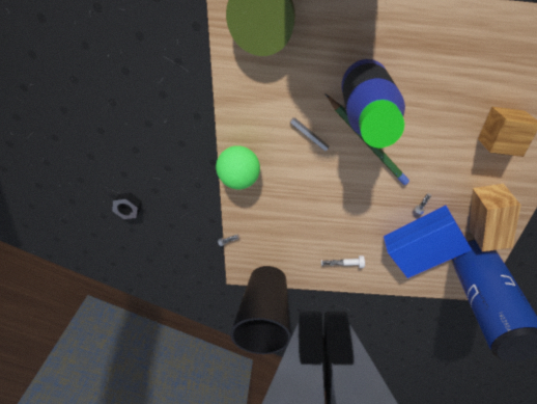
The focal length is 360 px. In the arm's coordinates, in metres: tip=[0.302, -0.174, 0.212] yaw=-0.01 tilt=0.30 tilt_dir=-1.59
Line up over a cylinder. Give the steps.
Cylinder: pixel (260, 16)
Where the gripper would land: (315, 96)
Offset right in the picture: about -0.044 m
Offset up in the picture: about 0.069 m
Picture right, in the arm's axes = (cos(yaw), sin(yaw)) = (cos(-0.01), sin(-0.01)) = (1.000, -0.010)
Picture up, in the arm's axes = (-sin(yaw), cos(yaw)) = (0.010, 1.000)
Move = offset right * picture right + offset up * picture up = -0.044 * (1.000, -0.010) + 0.069 * (0.010, 1.000) = (-0.043, 0.069) m
Target = tip + move = (0.302, -0.174) + (-0.043, 0.069) = (0.259, -0.105) m
Length of the move = sqrt((-0.043)^2 + 0.069^2) = 0.081 m
Already lined up (within 0.02 m)? 0.081 >= 0.02, so no
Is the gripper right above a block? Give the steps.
Block: pixel (426, 242)
Where the gripper would land: (315, 96)
Offset right in the picture: about 0.128 m
Offset up in the picture: about -0.148 m
Picture right, in the arm's axes = (cos(yaw), sin(yaw)) = (cos(-0.01), sin(-0.01)) = (1.000, -0.010)
Picture up, in the arm's axes = (-sin(yaw), cos(yaw)) = (0.010, 1.000)
Move = offset right * picture right + offset up * picture up = 0.128 * (1.000, -0.010) + (-0.148) * (0.010, 1.000) = (0.127, -0.149) m
Target = tip + move = (0.302, -0.174) + (0.127, -0.149) = (0.429, -0.323) m
Length of the move = sqrt(0.127^2 + (-0.149)^2) = 0.196 m
Lined up (within 0.02 m)? 0.196 >= 0.02, so no
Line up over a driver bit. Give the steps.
Driver bit: pixel (309, 134)
Where the gripper would land: (315, 96)
Offset right in the picture: about -0.005 m
Offset up in the picture: about -0.034 m
Picture right, in the arm's axes = (cos(yaw), sin(yaw)) = (cos(-0.01), sin(-0.01)) = (1.000, -0.010)
Picture up, in the arm's axes = (-sin(yaw), cos(yaw)) = (0.010, 1.000)
Move = offset right * picture right + offset up * picture up = -0.005 * (1.000, -0.010) + (-0.034) * (0.010, 1.000) = (-0.005, -0.034) m
Target = tip + move = (0.302, -0.174) + (-0.005, -0.034) = (0.297, -0.208) m
Length of the move = sqrt((-0.005)^2 + (-0.034)^2) = 0.034 m
Already lined up (within 0.02 m)? 0.034 >= 0.02, so no
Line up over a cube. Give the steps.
Cube: pixel (508, 131)
Where the gripper would land: (315, 96)
Offset right in the picture: about 0.172 m
Offset up in the picture: about -0.016 m
Picture right, in the arm's axes = (cos(yaw), sin(yaw)) = (cos(-0.01), sin(-0.01)) = (1.000, -0.010)
Picture up, in the arm's axes = (-sin(yaw), cos(yaw)) = (0.010, 1.000)
Move = offset right * picture right + offset up * picture up = 0.172 * (1.000, -0.010) + (-0.016) * (0.010, 1.000) = (0.172, -0.018) m
Target = tip + move = (0.302, -0.174) + (0.172, -0.018) = (0.474, -0.192) m
Length of the move = sqrt(0.172^2 + (-0.018)^2) = 0.173 m
Already lined up (within 0.02 m)? 0.173 >= 0.02, so no
